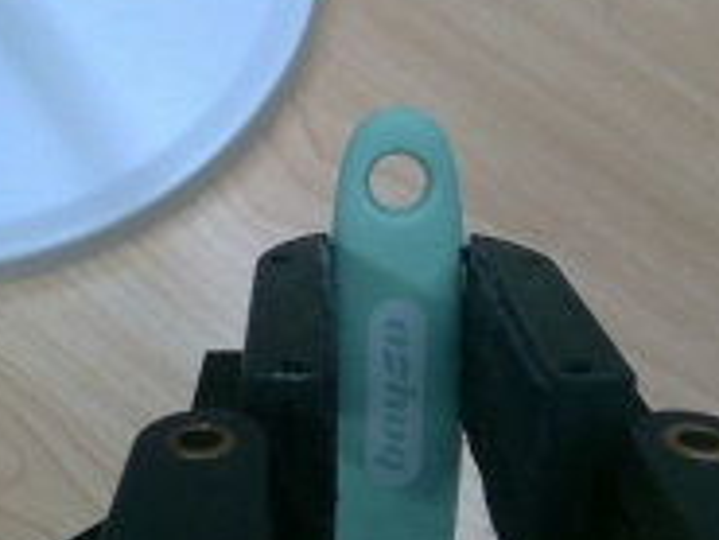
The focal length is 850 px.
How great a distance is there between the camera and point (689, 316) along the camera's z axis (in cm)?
22.6

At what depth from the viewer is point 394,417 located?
4.31 inches

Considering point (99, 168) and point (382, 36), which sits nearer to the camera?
point (99, 168)

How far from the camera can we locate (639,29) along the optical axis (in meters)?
0.26

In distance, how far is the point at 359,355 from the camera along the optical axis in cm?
10.7

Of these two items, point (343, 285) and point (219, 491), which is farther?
point (343, 285)

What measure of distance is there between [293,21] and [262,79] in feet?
0.07

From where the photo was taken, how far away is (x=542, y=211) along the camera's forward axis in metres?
0.24

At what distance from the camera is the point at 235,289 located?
0.23 m

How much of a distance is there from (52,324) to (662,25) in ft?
0.66

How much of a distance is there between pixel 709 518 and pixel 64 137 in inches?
8.31

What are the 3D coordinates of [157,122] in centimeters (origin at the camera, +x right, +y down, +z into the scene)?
(-5.7, -4.2, 23.7)

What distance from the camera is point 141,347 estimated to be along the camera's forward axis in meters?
0.22

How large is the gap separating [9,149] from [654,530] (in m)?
0.21

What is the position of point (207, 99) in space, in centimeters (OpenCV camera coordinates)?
(-4.4, -4.9, 24.0)

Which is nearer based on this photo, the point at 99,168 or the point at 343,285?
the point at 343,285

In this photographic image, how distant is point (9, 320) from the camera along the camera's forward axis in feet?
0.73

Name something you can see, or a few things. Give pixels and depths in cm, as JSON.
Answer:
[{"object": "mint-green utensil", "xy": [398, 386], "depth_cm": 10.7}]
